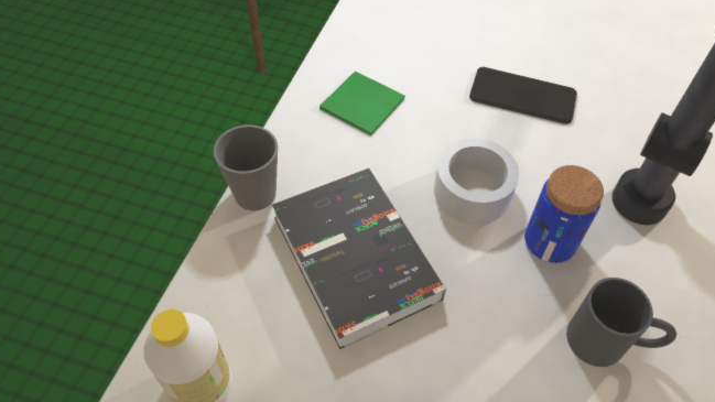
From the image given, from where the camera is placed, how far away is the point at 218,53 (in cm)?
212.2

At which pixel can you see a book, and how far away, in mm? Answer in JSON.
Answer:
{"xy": [357, 257], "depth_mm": 737}

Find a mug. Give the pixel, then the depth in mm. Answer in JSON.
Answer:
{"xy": [618, 315], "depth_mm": 702}

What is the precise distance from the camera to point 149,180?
1812mm

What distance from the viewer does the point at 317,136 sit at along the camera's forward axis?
88.5 centimetres

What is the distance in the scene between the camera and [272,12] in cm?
225.0

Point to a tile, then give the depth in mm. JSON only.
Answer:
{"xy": [363, 102], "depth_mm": 913}

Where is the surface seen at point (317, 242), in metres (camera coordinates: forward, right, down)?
(0.748, -0.046, 0.049)

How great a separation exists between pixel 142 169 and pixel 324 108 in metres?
1.09

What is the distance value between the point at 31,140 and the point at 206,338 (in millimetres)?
1563

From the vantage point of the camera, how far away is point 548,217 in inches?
27.69

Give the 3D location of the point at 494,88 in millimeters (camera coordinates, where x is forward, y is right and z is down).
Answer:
(931, 206, -169)

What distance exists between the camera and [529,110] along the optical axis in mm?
905

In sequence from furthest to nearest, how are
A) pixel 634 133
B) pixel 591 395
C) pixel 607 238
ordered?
pixel 634 133, pixel 607 238, pixel 591 395

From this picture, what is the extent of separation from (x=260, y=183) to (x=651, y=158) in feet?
1.52

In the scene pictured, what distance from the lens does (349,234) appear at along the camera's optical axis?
2.478 feet

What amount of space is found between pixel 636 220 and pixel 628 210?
0.02 meters

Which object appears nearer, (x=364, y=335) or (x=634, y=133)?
(x=364, y=335)

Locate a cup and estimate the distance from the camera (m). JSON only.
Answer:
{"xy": [249, 155], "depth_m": 0.806}

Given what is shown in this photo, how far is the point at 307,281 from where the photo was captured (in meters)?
0.75
